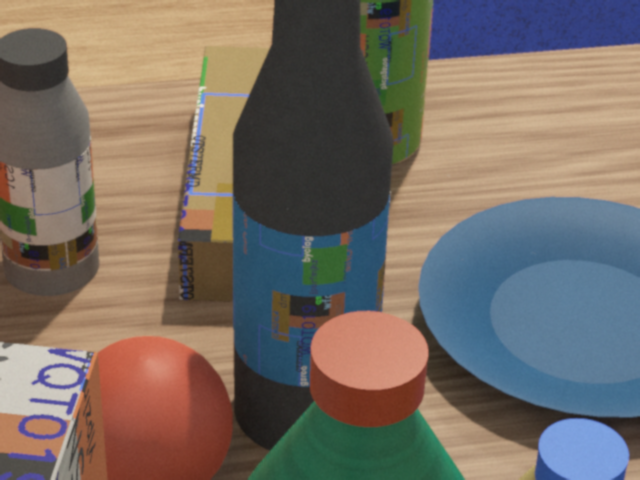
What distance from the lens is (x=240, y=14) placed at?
2520 millimetres

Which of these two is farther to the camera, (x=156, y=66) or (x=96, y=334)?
(x=156, y=66)

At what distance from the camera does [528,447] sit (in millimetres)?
673

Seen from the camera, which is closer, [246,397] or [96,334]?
[246,397]

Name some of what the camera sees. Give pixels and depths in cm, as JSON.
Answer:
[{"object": "bottle", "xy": [44, 168], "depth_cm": 69.7}]

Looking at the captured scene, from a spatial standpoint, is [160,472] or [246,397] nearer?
[160,472]

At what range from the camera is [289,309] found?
61.6 cm

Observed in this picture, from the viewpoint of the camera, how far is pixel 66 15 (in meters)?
2.50

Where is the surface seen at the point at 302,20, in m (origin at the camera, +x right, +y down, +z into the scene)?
(-0.006, -0.075, 0.556)

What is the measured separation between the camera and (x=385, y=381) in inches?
15.97

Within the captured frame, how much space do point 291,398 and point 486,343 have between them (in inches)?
4.23

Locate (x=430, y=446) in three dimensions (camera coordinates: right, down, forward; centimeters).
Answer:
(2.9, 5.5, 43.1)

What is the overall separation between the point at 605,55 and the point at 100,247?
32.5 cm

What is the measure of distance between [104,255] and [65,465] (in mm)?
330

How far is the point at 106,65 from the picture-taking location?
2392 mm

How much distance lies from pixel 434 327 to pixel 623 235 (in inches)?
4.76

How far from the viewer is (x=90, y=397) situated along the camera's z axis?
465 mm

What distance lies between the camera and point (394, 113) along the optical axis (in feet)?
2.63
